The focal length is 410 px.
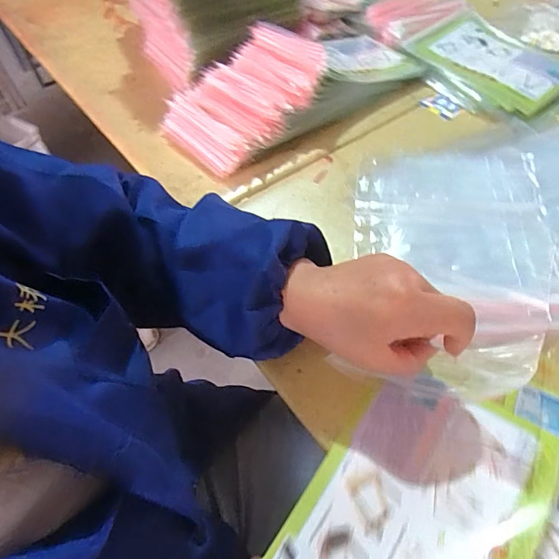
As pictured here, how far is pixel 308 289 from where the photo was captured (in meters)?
0.32

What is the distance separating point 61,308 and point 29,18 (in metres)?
0.99

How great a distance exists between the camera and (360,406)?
1.106ft

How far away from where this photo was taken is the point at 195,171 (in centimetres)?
54.9

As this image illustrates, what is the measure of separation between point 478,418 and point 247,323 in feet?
0.63

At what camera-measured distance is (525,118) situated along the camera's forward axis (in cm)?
54.6

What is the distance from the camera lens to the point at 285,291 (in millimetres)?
322

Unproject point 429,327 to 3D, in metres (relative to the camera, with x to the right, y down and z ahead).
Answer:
(0.101, 0.032, 0.276)

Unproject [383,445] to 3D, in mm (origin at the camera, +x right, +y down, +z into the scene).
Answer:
(80, 127, 320)

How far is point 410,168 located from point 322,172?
0.11 metres

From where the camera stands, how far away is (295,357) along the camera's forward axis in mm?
368

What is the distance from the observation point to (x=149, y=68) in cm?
71.0

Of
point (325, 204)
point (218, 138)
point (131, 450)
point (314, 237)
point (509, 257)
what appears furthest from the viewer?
point (218, 138)

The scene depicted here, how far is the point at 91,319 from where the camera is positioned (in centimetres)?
28.5

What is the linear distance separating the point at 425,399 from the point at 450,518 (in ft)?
0.27

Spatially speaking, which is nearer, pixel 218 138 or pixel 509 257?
pixel 509 257

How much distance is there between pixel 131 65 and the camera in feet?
2.42

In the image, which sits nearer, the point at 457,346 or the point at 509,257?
the point at 457,346

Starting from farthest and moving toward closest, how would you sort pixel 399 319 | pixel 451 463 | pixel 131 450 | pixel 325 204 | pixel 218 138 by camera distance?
pixel 218 138 → pixel 325 204 → pixel 451 463 → pixel 399 319 → pixel 131 450

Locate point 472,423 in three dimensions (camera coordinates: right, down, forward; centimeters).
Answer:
(14.8, 11.0, 31.7)

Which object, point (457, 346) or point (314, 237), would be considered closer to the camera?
point (457, 346)

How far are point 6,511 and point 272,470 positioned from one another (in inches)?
12.03

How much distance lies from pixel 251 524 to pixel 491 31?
0.79 meters
